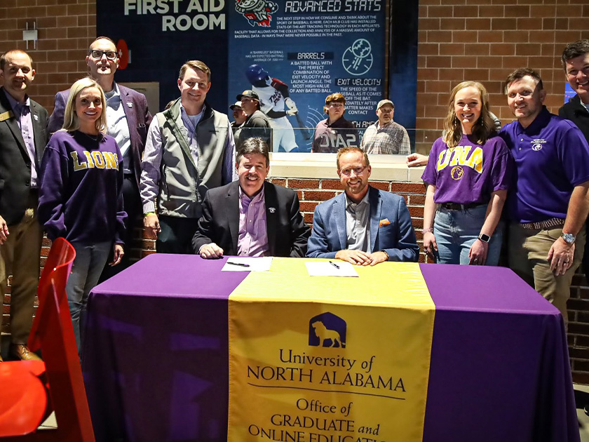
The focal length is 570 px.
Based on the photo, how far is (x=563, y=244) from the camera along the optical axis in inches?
107

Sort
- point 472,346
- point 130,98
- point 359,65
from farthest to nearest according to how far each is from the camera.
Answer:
point 359,65
point 130,98
point 472,346

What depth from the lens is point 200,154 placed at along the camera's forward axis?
3098 millimetres

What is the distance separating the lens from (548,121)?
9.03 ft

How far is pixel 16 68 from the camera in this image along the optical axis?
294 centimetres

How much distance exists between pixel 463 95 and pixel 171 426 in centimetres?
196

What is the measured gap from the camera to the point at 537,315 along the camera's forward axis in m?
1.88

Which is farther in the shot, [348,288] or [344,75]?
[344,75]

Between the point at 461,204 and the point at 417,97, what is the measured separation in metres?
3.10

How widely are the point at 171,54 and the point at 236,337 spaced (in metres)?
4.57

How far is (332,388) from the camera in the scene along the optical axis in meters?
2.01

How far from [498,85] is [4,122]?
449 centimetres

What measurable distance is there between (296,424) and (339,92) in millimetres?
4185

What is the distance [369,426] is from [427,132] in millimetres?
1706

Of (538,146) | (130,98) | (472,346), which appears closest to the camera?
(472,346)

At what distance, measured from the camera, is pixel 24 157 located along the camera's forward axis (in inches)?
117

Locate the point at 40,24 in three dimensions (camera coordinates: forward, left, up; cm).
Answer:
(611, 276, 213)

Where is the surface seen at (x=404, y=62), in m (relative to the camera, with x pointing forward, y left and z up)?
(5.60, -1.06, 1.52)

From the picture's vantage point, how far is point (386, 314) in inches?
76.9

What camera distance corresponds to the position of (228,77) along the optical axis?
5843 mm

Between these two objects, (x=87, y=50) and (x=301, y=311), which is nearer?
(x=301, y=311)

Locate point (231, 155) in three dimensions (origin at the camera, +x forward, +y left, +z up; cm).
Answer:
(315, 35, 36)

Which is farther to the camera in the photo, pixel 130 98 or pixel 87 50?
pixel 87 50
